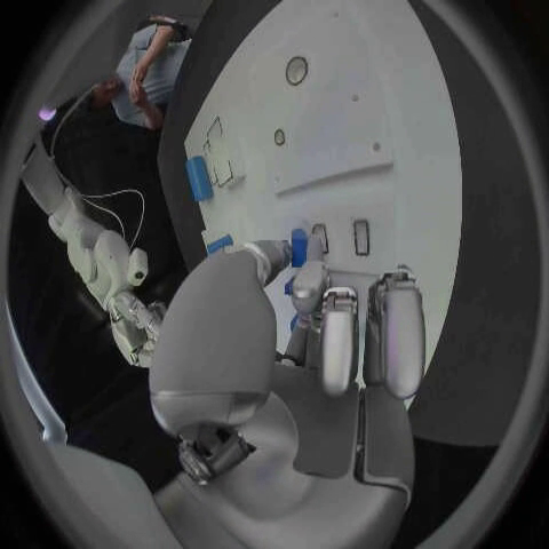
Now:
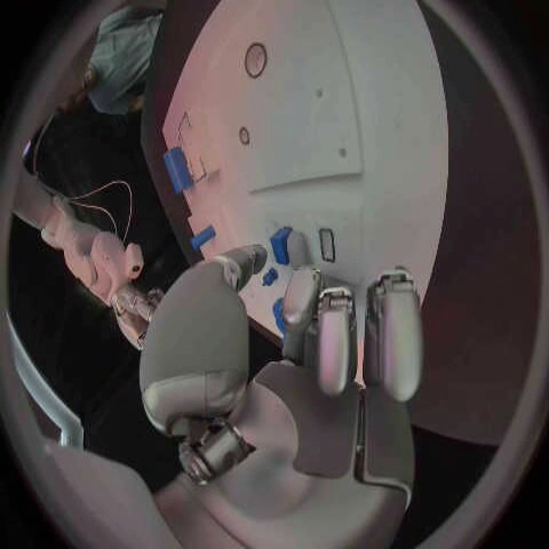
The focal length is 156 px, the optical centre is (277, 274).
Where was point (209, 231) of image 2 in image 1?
[226, 240]
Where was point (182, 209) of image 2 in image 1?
[196, 224]
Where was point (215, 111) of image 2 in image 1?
[249, 117]
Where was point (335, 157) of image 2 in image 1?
[369, 151]
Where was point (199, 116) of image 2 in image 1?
[231, 121]
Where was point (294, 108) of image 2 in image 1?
[332, 110]
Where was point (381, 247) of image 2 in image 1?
[412, 236]
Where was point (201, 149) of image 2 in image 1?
[231, 151]
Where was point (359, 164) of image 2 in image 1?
[391, 156]
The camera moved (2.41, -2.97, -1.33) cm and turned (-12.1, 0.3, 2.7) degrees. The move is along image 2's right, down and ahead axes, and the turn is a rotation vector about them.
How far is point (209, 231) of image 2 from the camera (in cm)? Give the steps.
Same point in image 1: (226, 240)
Lens distortion: too large to triangulate
Estimated depth ≈ 22.2 cm
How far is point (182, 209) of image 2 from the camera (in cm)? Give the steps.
Same point in image 1: (196, 224)
Lens distortion: too large to triangulate
Estimated depth ≈ 34.0 cm
